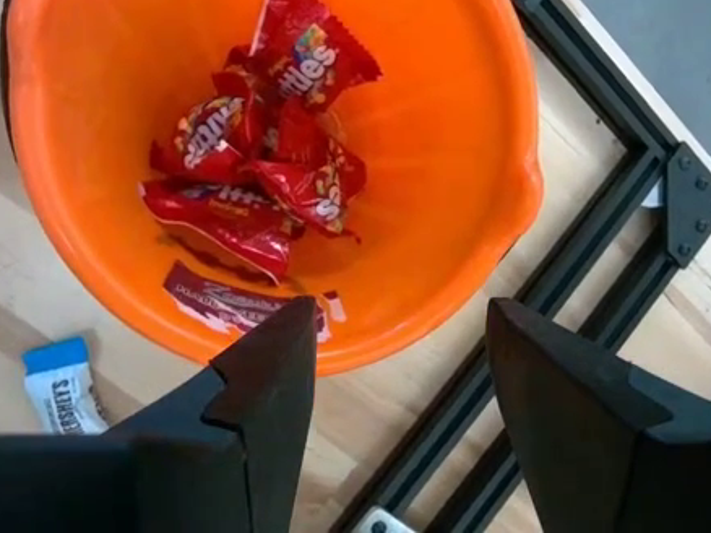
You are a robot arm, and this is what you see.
Measure the gap from the fingertips to the orange bucket near (500,95). (Unit: cm) Tell me briefly.
Approximately 11.6 cm.
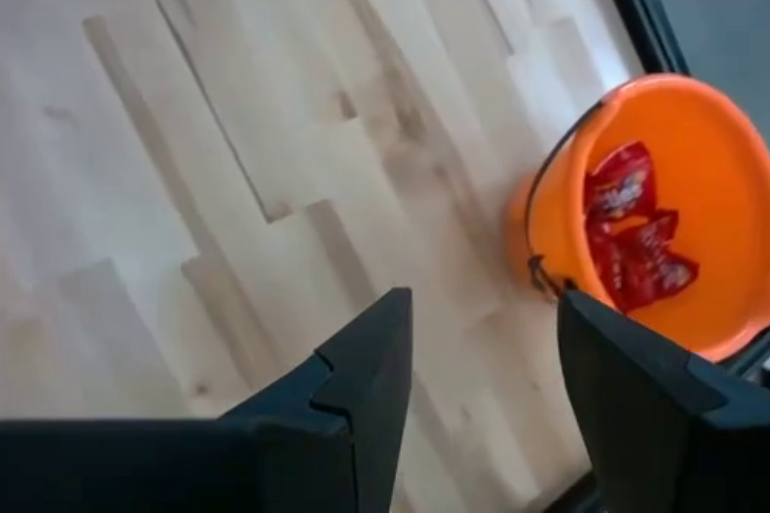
Measure the gap from the fingertips to the orange bucket near (662,212). (Unit: cm) Tell me briefly.
Approximately 30.5 cm.
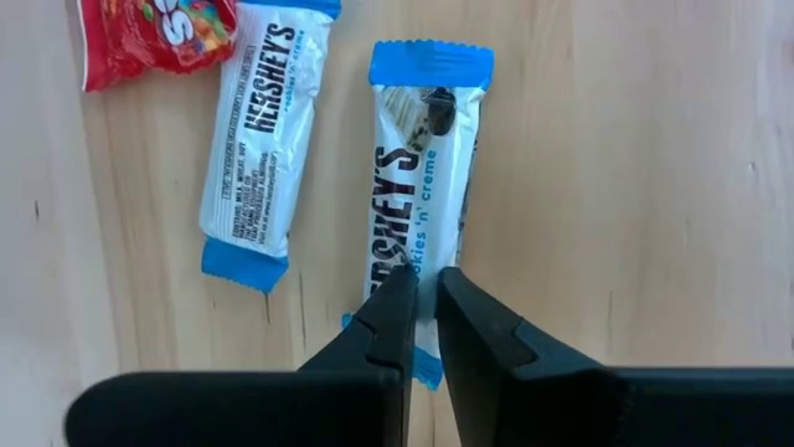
Measure the gap from the fingertips to the blue-and-white candy bar near (421,186). (Unit: cm) Tell me briefly.
Approximately 2.8 cm.
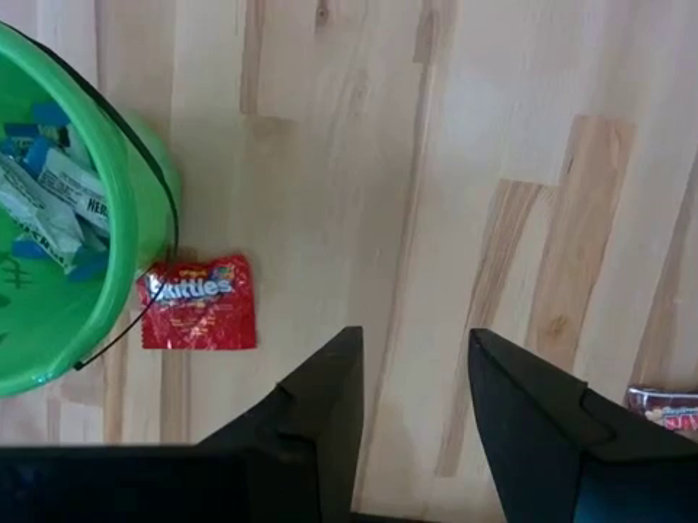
Measure the gap from the fingertips to the dark brown bar near (691,411). (Unit: cm) Tell me briefly.
Approximately 32.6 cm.
